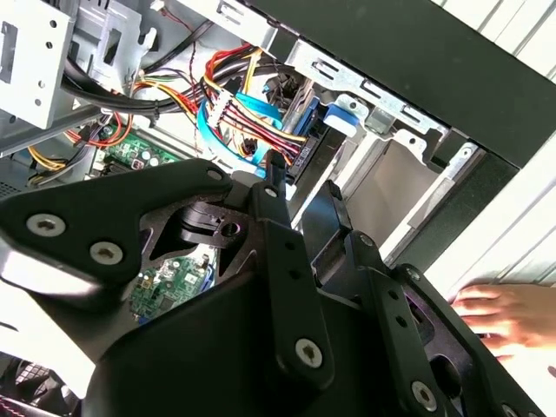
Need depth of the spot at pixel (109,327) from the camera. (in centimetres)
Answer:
Approx. 6.5 cm.
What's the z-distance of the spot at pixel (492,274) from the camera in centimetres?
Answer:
Approx. 39.6 cm.
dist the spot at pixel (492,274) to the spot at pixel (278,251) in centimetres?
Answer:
Approx. 40.3 cm.
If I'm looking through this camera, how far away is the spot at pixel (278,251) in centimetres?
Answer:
Approx. 8.8 cm.
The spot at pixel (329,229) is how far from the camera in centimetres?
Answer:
Approx. 13.9 cm.
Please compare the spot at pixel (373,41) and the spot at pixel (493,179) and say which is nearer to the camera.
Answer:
The spot at pixel (373,41).
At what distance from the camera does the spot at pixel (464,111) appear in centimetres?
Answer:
Approx. 15.3 cm.
